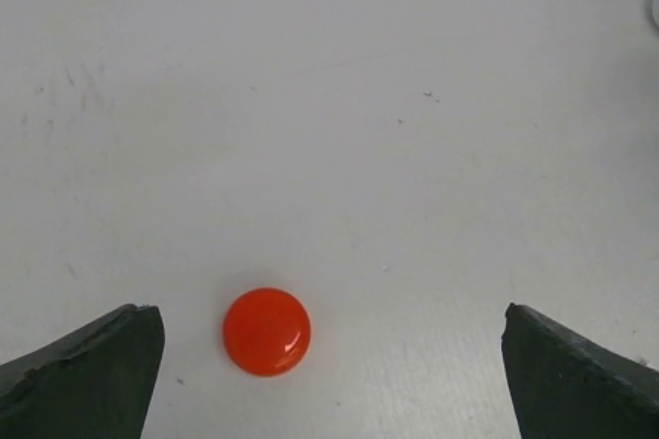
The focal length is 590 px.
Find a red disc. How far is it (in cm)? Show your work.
Pixel: (267, 330)
Edge pixels: (222, 332), (311, 332)
Apparent span = 311 - 222 = 89 px
True span: about 4.9 cm
Depth = focal length * true span / apparent span = 590 * 4.9 / 89 = 32.5 cm
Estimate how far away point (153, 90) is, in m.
0.377
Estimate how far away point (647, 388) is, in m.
0.089
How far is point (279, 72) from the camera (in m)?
0.385
